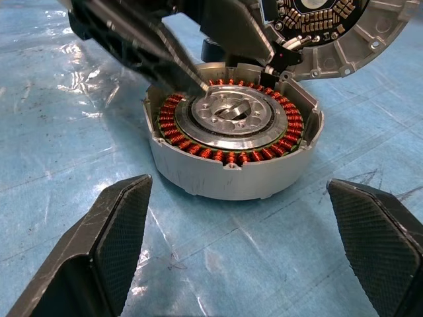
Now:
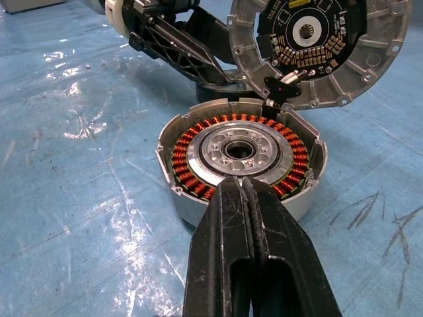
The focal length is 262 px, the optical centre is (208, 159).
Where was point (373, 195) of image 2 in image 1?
[371, 172]
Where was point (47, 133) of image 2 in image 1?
[39, 84]
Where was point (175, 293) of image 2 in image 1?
[154, 244]
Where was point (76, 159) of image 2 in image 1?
[67, 110]
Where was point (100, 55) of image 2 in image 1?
hidden
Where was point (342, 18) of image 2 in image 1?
out of view
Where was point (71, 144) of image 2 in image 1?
[64, 96]
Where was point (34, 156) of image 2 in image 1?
[24, 103]
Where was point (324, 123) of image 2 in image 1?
[328, 101]
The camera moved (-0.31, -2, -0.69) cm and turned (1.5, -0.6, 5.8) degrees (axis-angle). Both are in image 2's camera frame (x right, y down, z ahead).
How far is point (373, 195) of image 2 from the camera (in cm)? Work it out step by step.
Match in image 1: (371, 172)
Lens distortion: small
With the camera's turn undone = (371, 172) rotated by (-1.5, 0.6, -5.8) degrees = (376, 162)
Shift in y = 162 − 195 = -33 px
Pixels from centre = 162 − 159 = 3 px
Depth = (focal length × move down − pixels from centre × move ahead) ÷ shift = (262 × (-2) − 3 × (-0.69)) ÷ (-33) = (-524 − (-2.07)) ÷ (-33) = -521.93 ÷ (-33) = 15.8 cm
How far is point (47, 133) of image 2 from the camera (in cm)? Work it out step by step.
Match in image 1: (39, 84)
Lens distortion: small
With the camera's turn undone = (39, 84) rotated by (-1.5, 0.6, -5.8) degrees = (38, 109)
Shift in y = 109 − 133 = -24 px
Pixels from centre = 109 − 159 = -50 px
Depth = (focal length × move down − pixels from centre × move ahead) ÷ shift = (262 × (-2) − (-50) × (-0.69)) ÷ (-24) = (-524 − 34.5) ÷ (-24) = -558.5 ÷ (-24) = 23.3 cm
